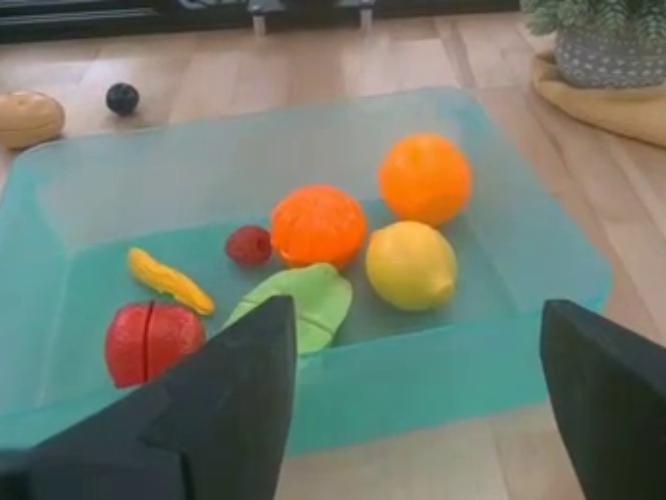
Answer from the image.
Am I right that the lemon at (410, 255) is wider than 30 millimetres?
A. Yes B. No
A. Yes

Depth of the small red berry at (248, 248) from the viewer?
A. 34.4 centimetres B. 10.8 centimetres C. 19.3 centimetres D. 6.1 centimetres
A. 34.4 centimetres

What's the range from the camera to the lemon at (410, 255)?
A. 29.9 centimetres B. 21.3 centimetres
A. 29.9 centimetres

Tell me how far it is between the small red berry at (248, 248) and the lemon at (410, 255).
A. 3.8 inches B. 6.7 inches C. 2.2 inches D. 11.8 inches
A. 3.8 inches

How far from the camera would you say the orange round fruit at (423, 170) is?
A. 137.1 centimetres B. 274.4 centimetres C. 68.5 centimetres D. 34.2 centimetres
D. 34.2 centimetres

